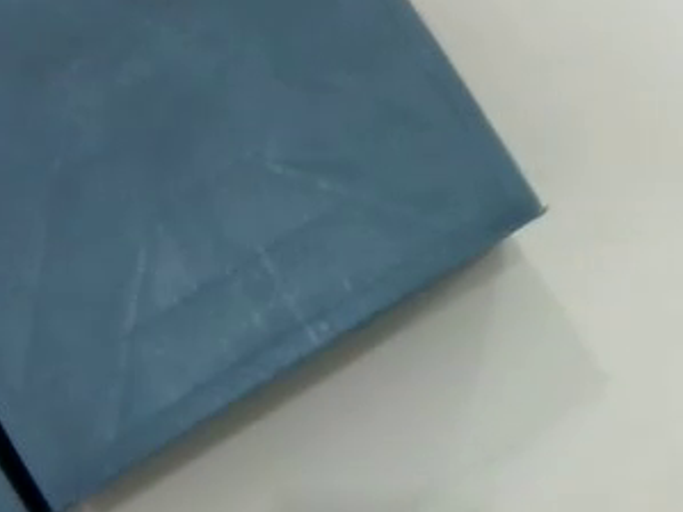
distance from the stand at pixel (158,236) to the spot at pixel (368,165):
0.08 metres
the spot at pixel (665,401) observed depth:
0.34 metres
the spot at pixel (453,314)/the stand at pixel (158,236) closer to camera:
the stand at pixel (158,236)
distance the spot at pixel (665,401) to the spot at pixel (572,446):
0.05 metres
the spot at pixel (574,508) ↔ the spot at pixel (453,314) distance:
0.10 metres
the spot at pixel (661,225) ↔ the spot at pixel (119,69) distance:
0.25 metres
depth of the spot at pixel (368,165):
0.31 metres
